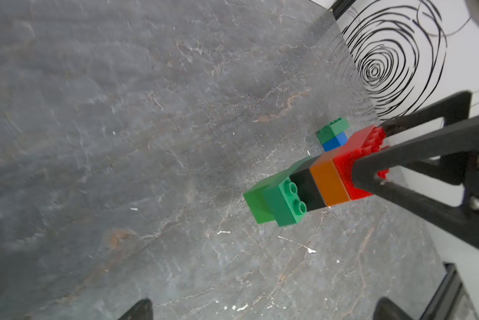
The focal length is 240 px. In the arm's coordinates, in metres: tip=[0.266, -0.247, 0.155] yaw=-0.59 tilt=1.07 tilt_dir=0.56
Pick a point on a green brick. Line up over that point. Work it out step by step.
Green brick: pixel (339, 125)
Going straight down, the gripper lands at: (154, 304)
Offset right in the image ≈ 0.259 m
Offset up in the image ≈ 0.268 m
Image right, in the arm's axes = (cos(yaw), sin(yaw)) = (cos(-0.59), sin(-0.59)) = (0.831, -0.556)
Image up, in the arm's axes = (-sin(yaw), cos(yaw)) = (0.556, 0.831)
Move = offset right * image right + offset up * image up = 0.259 * (0.831, -0.556) + 0.268 * (0.556, 0.831) = (0.364, 0.079) m
Target = tip + move = (0.266, -0.247) + (0.364, 0.079) = (0.630, -0.168) m
Distance to move = sqrt(0.364^2 + 0.079^2) = 0.372 m
Already lined up (within 0.02 m)? 0.372 >= 0.02, so no
